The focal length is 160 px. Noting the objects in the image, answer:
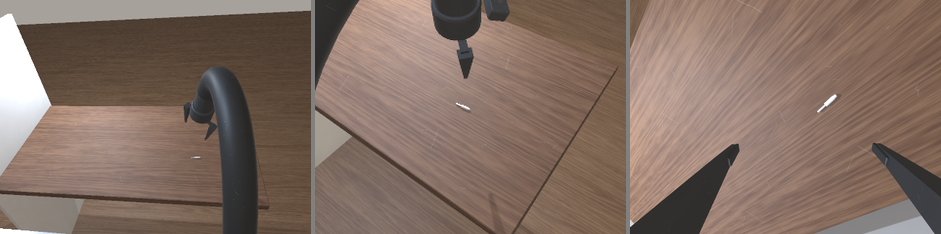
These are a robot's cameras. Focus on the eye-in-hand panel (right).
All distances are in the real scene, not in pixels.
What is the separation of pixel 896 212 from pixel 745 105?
2.208 ft

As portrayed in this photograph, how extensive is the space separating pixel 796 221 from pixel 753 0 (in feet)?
1.458

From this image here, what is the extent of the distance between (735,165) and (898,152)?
32.4 cm

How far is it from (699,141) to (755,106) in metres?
0.184

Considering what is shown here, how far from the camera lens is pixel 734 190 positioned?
407 mm

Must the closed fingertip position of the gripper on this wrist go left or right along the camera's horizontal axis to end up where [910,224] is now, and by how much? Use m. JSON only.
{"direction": "right", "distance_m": 0.394}

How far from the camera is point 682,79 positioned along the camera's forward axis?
35.8 cm

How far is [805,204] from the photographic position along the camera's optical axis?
0.349 meters

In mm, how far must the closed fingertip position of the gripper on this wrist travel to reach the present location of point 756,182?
290

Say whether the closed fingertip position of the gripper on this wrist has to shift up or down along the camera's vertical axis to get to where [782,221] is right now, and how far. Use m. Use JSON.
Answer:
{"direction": "down", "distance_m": 0.221}

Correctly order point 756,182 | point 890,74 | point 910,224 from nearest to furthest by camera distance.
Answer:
1. point 890,74
2. point 756,182
3. point 910,224

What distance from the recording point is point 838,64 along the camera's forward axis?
0.253 metres

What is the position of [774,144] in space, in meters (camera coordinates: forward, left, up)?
(0.331, 0.021, -0.056)

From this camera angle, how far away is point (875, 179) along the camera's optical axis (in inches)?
11.27

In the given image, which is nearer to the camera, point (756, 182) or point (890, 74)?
point (890, 74)

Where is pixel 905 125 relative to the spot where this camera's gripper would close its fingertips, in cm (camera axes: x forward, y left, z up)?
(12.0, -16.7, 1.1)

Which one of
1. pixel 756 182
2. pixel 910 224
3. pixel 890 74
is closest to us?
pixel 890 74

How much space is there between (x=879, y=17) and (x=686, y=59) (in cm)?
35.4

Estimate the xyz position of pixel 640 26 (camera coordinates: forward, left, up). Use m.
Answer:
(0.352, 0.312, 0.194)

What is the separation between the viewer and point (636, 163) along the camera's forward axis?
51.0cm

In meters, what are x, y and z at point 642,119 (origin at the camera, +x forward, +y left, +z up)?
(0.440, 0.385, -0.006)

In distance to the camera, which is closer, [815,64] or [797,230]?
[815,64]

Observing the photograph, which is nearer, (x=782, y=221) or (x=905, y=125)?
(x=905, y=125)

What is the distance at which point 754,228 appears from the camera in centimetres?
42.4

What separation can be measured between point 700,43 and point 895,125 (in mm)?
375

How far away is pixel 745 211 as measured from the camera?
416 mm

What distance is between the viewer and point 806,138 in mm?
305
